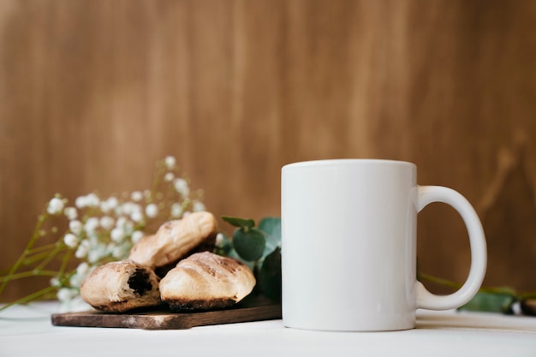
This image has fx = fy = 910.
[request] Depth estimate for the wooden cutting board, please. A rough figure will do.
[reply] About 0.58 m.
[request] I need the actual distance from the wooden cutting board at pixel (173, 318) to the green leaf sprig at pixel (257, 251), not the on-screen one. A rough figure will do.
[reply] Just about 0.12 m.
